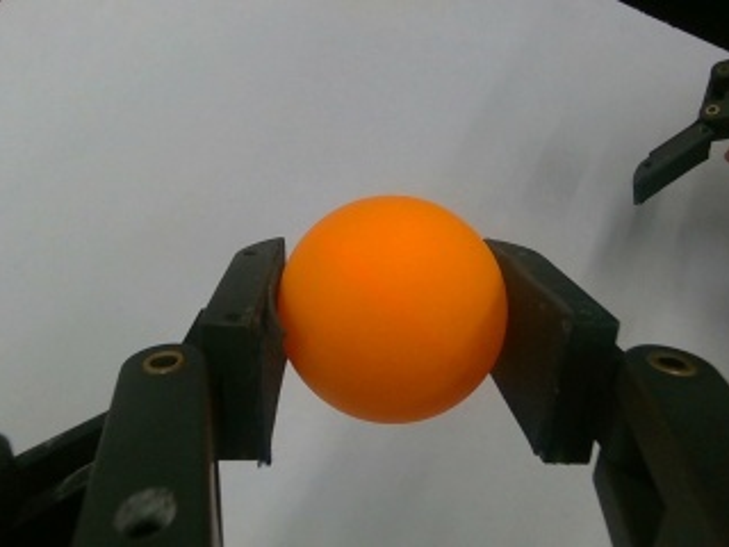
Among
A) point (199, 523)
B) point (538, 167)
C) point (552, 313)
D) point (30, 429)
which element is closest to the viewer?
point (199, 523)

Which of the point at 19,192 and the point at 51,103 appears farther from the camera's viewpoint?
the point at 51,103

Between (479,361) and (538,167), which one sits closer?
(479,361)

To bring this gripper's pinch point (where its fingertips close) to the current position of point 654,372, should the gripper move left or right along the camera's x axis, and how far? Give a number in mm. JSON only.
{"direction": "right", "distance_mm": 37}

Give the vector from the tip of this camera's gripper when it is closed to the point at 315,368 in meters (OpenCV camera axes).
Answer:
(-0.011, 0.010, -0.028)

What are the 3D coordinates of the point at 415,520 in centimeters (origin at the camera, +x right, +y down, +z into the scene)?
(2.1, 10.1, 20.3)

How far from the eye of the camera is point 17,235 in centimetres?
21.9

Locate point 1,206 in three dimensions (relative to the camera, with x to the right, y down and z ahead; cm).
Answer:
(-17.4, -3.2, 22.3)

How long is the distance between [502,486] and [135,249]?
0.651 ft

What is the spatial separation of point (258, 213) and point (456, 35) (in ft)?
0.646

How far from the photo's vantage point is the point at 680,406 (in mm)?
65

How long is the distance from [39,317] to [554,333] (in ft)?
0.702

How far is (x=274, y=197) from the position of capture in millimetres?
257

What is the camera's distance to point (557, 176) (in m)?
0.303

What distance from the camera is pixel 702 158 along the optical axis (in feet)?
0.801

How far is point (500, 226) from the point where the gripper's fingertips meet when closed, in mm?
183

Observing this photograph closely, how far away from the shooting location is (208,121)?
0.882ft

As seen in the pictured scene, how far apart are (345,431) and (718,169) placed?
0.296 meters

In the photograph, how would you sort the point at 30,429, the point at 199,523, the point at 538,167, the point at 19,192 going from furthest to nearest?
the point at 538,167
the point at 19,192
the point at 30,429
the point at 199,523

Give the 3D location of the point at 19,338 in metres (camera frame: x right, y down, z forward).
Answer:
(-0.148, 0.028, 0.200)

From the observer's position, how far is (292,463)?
202 mm

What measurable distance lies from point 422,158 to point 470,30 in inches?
4.78

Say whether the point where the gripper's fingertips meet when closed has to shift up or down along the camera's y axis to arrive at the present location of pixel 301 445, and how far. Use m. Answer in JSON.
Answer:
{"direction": "down", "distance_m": 0.066}

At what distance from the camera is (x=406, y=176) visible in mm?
281

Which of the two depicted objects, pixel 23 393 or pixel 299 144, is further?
pixel 299 144

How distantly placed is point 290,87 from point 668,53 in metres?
0.284

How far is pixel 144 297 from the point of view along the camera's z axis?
0.720ft
